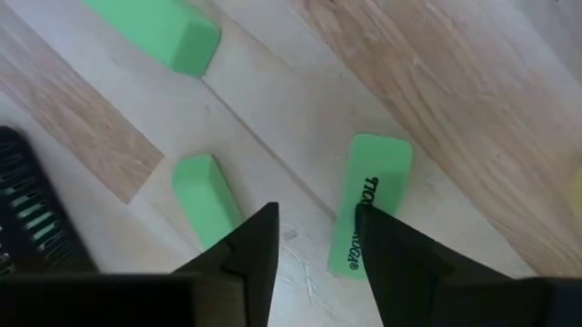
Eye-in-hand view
Q: Point to the lettered green eraser, then give the depth in centimeters.
A: (x=382, y=166), 10.0 cm
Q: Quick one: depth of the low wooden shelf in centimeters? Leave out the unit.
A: No low wooden shelf in this image
